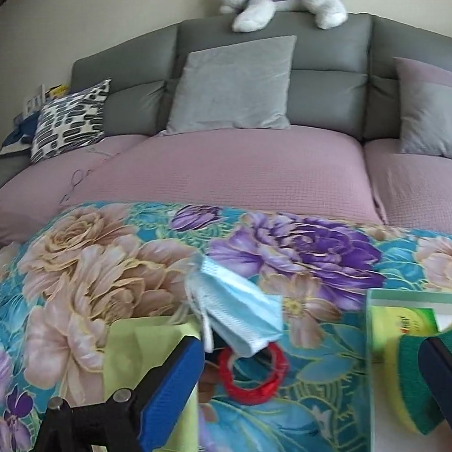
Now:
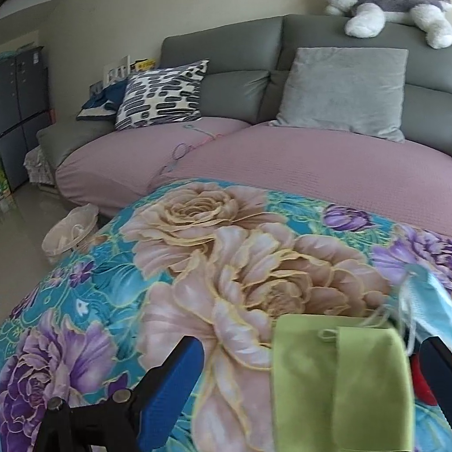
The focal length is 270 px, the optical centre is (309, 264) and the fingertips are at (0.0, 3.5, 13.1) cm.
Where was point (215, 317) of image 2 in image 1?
[69, 330]
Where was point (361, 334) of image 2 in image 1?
[155, 332]
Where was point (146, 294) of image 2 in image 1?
[28, 318]
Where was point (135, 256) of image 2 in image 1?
[23, 286]
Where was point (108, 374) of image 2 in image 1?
[8, 389]
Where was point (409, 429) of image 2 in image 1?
[188, 429]
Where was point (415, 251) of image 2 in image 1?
[257, 238]
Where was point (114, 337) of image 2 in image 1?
[12, 358]
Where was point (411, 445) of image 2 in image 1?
[193, 446]
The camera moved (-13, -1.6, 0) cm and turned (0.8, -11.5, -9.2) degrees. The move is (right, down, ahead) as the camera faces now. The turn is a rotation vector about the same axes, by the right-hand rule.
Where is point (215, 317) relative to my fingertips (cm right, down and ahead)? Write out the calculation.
In image 1: (69, 330)
Lens distortion: too large to triangulate
Depth by eye ≈ 24.1 cm
Right of the camera ≈ -8.9 cm
Down from the camera ≈ 5.0 cm
From the fingertips = (right, down, depth) - fingertips = (-8.9, 5.0, 24.1) - (0.0, 3.5, 13.1) = (-8.9, 1.5, 11.0) cm
Between the fingers? no
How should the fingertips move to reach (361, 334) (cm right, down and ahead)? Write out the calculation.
In image 1: (155, 332)
Lens distortion: too large to triangulate
Depth by eye ≈ 20.5 cm
Right of the camera ≈ 4.1 cm
Down from the camera ≈ 5.5 cm
From the fingertips = (right, down, depth) - fingertips = (4.1, 5.5, 20.5) - (0.0, 3.5, 13.1) = (4.1, 2.0, 7.4) cm
Between the fingers? no
